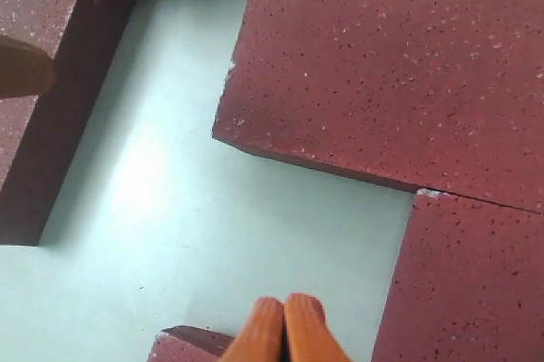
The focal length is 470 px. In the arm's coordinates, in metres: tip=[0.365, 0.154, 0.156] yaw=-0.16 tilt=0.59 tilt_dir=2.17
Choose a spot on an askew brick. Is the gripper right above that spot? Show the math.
Askew brick: pixel (483, 350)
Where the gripper would land: (384, 287)
Offset right in the picture ≈ 0.045 m
Offset up in the picture ≈ -0.025 m
Picture right, in the arm's axes = (cos(yaw), sin(yaw)) = (cos(-0.16), sin(-0.16)) = (0.987, -0.159)
Picture up, in the arm's axes = (-sin(yaw), cos(yaw)) = (0.159, 0.987)
Move = offset right · picture right + offset up · picture up = 0.045 · (0.987, -0.159) + (-0.025) · (0.159, 0.987) = (0.040, -0.032) m
Target = tip + move = (0.365, 0.154) + (0.040, -0.032) = (0.405, 0.122) m
Distance to move = √(0.040² + (-0.032)²) = 0.051 m
Lined up (within 0.02 m)? 0.051 ≥ 0.02, so no
